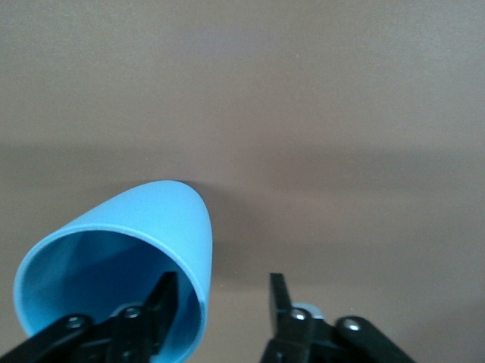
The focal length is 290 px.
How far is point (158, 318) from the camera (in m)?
0.128
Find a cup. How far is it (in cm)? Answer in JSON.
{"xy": [100, 264], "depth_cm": 17.3}
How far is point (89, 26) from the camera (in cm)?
18.3
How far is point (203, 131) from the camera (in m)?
0.202
